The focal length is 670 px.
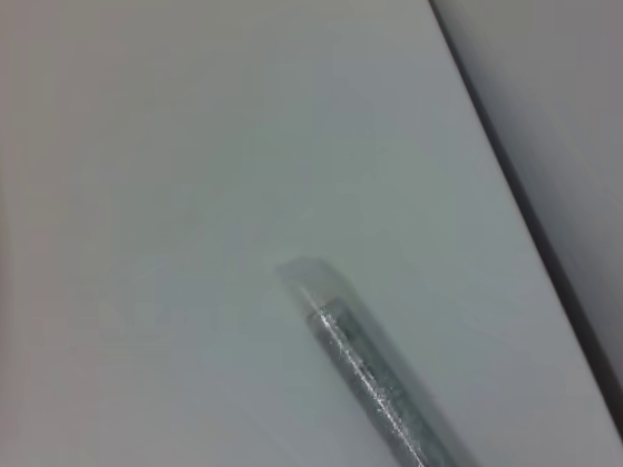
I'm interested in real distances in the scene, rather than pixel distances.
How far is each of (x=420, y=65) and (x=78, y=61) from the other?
138 mm

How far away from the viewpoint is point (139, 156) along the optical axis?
0.25 m

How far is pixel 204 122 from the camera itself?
0.855ft

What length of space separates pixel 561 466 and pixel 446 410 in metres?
0.04

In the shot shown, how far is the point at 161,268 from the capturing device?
23.2cm

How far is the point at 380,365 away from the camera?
216mm

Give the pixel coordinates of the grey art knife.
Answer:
(386, 406)

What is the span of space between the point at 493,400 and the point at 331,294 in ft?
0.20

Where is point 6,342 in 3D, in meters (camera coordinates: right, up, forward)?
(-0.097, -0.035, 0.218)

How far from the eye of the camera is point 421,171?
25.4 cm

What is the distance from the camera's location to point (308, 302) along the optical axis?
227mm

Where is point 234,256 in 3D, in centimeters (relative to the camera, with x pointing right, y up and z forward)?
(-2.7, -0.8, 23.4)

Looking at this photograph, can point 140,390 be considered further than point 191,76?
No

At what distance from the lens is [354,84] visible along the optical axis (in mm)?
273

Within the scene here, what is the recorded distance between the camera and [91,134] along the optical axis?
256mm

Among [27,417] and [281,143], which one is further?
[281,143]

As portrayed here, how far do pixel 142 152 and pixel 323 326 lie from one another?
0.10 metres
